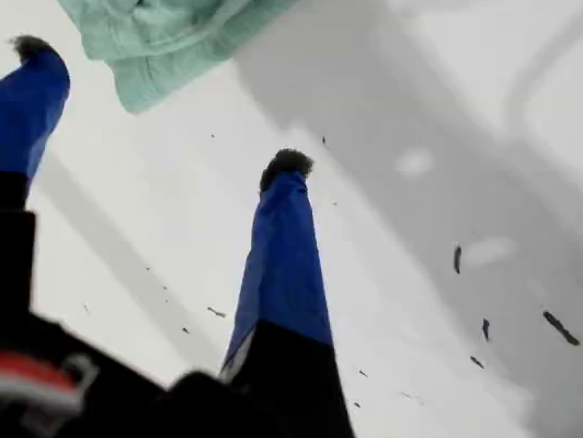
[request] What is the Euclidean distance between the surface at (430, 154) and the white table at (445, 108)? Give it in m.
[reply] The distance is about 0.017 m.
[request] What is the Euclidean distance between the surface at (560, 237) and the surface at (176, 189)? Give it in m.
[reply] The distance is about 0.163 m.
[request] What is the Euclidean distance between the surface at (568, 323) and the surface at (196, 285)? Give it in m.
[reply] The distance is about 0.175 m.
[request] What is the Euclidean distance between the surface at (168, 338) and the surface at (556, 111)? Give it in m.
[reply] The distance is about 0.252 m.
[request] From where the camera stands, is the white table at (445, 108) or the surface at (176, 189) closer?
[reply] It looks like the white table at (445, 108) is nearer.
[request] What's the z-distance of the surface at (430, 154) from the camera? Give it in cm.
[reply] Close to 18.2 cm.
